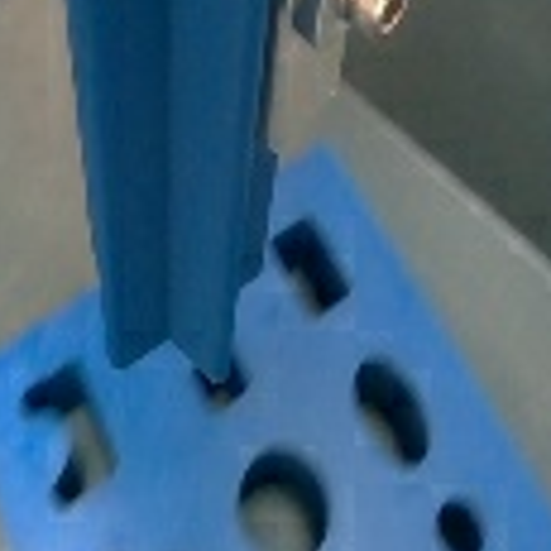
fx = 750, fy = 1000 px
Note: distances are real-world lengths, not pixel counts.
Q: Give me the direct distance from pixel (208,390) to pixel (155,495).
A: Looks like 0.070 m.
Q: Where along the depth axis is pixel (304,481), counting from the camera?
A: Roughly 0.388 m.
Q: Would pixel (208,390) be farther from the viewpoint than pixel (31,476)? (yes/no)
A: yes
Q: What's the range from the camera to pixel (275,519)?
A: Estimated at 0.402 m.
